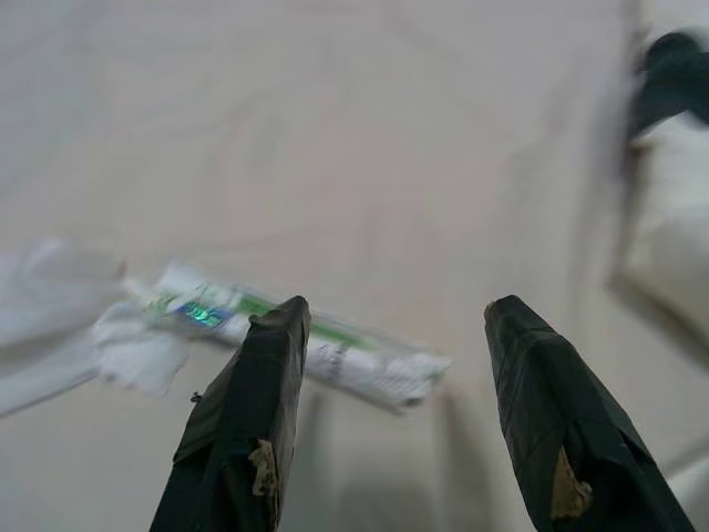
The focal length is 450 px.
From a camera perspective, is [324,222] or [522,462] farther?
[324,222]

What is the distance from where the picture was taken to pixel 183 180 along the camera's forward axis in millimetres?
277

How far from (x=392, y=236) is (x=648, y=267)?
12.4 centimetres

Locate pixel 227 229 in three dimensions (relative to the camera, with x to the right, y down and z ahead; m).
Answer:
(-0.072, -0.018, 0.248)

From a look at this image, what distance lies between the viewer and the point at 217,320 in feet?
0.672

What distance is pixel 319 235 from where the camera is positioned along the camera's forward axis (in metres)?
0.245

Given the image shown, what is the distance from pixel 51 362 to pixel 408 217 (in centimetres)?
18.7

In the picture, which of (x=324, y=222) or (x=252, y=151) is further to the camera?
(x=252, y=151)

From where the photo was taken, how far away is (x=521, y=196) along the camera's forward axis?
26.3 centimetres

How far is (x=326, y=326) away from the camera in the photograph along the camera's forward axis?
0.667ft

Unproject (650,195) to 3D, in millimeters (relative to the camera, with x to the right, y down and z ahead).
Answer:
(144, -33, 218)

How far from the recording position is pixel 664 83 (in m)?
0.280

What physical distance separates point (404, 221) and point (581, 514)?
0.647 ft

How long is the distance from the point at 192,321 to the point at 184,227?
0.067 m

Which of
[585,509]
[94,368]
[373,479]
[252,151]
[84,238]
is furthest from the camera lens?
[252,151]

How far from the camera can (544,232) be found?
24.4 centimetres

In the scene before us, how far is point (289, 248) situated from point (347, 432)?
103 millimetres

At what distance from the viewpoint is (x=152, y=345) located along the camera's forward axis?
0.656 ft

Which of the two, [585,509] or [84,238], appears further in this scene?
[84,238]

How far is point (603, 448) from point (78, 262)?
247 mm

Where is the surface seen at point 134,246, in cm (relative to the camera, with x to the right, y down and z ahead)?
(-11.9, -0.8, 23.8)

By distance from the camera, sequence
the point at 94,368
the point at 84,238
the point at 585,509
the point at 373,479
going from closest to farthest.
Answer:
the point at 585,509, the point at 373,479, the point at 94,368, the point at 84,238

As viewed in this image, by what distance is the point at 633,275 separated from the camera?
0.223 metres
